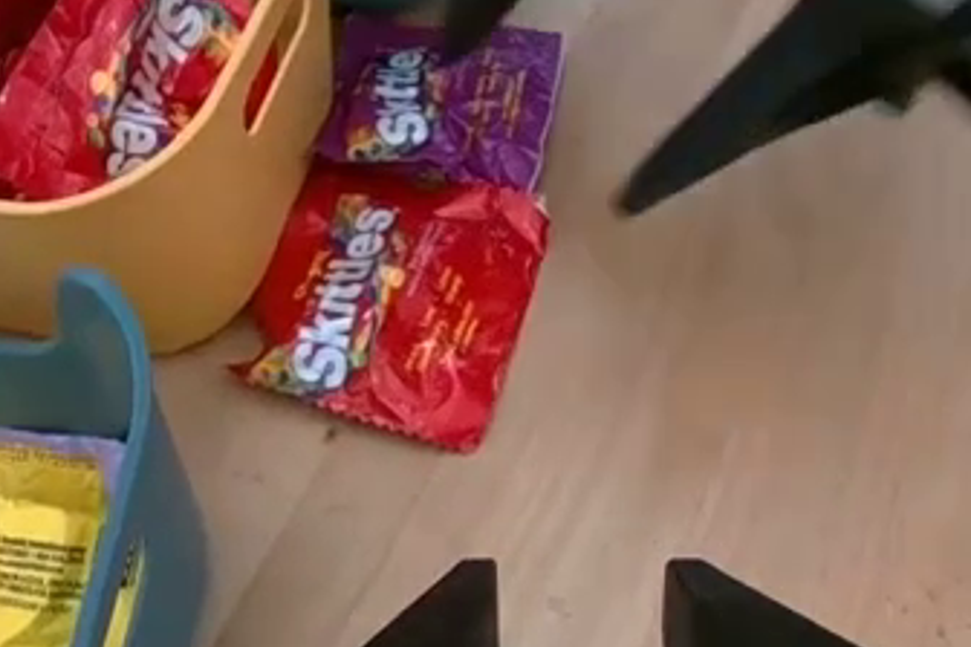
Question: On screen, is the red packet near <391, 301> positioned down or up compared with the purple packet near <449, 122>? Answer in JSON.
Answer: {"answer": "down"}

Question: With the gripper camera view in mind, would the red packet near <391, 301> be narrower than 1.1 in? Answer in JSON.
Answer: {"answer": false}

